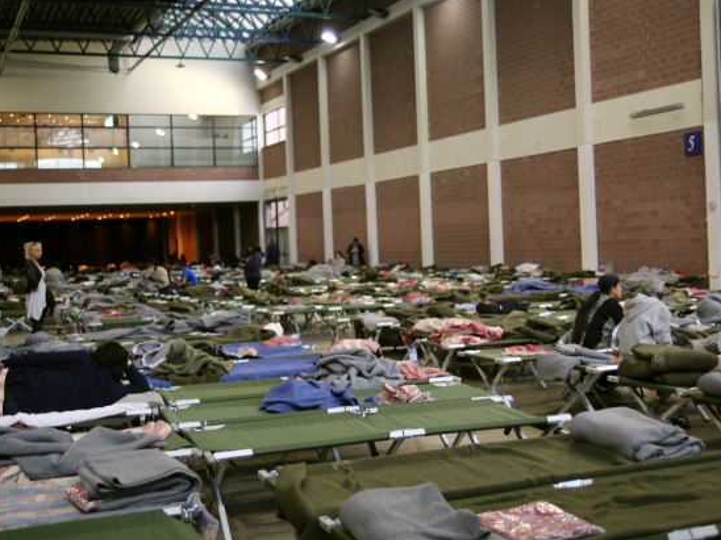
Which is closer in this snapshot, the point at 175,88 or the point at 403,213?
the point at 403,213

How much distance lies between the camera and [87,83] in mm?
30297

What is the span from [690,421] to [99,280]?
760 inches

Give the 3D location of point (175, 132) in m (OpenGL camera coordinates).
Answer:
(-6.71, 5.01, -31.30)

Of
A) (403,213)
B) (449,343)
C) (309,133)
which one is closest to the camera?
(449,343)

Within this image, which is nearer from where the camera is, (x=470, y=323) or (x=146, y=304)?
(x=470, y=323)

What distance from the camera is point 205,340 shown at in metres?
8.66

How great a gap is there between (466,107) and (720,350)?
1460cm

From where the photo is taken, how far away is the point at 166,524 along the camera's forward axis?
3458 millimetres

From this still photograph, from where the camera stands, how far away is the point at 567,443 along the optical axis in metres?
4.49

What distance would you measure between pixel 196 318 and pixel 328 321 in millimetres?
1828

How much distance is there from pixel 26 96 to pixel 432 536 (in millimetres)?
29876

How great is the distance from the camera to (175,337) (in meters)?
9.34

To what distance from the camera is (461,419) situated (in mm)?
5293

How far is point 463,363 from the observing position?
29.3 ft

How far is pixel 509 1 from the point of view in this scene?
61.4ft

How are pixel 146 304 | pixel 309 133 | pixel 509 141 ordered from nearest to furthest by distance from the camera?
1. pixel 146 304
2. pixel 509 141
3. pixel 309 133

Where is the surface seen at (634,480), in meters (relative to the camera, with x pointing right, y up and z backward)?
(1.20, -0.92, -3.85)

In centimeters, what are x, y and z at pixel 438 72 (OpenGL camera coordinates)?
(194, 489, -2140)

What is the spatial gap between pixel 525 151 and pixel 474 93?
239 cm

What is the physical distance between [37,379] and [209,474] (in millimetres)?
1437

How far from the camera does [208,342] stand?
28.1 ft

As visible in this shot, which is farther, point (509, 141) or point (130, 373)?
point (509, 141)
